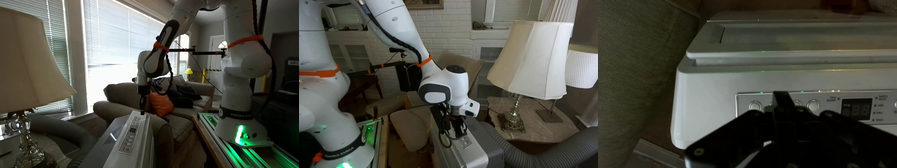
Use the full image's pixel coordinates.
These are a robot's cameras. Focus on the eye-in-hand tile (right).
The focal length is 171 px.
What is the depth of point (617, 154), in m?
0.446
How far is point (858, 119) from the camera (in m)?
0.218
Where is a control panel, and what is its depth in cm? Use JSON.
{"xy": [824, 102], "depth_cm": 21.1}
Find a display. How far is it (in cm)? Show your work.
Position in the image: (857, 109)
Endpoints: (841, 107), (871, 109)
Size in the image = √((871 − 841)² + (109 − 107)²) = 30 px
Physical size ≈ 3.9 cm
Distance = focal length × physical size ÷ size in the image = 171 × 3.9 ÷ 30 = 22.2 cm
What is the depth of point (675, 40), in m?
0.344
